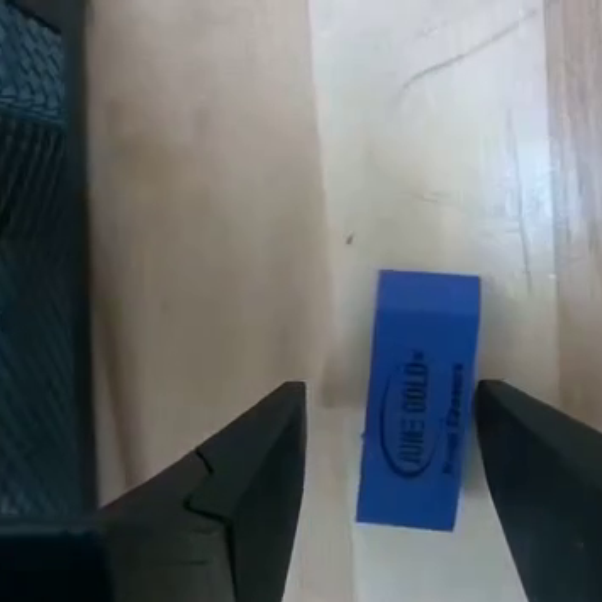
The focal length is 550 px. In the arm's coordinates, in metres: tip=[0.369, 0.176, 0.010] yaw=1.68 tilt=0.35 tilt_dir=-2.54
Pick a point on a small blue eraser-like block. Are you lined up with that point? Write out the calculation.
Small blue eraser-like block: at (423, 399)
Going straight down, the gripper lands at: (394, 406)
Offset right in the picture ≈ 0.005 m
Offset up in the picture ≈ 0.003 m
Picture right, in the arm's axes = (cos(yaw), sin(yaw)) = (cos(1.68), sin(1.68)) = (-0.109, 0.994)
Picture up, in the arm's axes = (-sin(yaw), cos(yaw)) = (-0.994, -0.109)
Move = offset right × picture right + offset up × picture up = 0.005 × (-0.109, 0.994) + 0.003 × (-0.994, -0.109) = (-0.004, 0.005) m
Goal = tip + move = (0.369, 0.176) + (-0.004, 0.005) = (0.365, 0.181) m
Length of the move = √((-0.004)² + 0.005²) = 0.006 m
Lined up (within 0.02 m)? 0.006 < 0.02, so yes
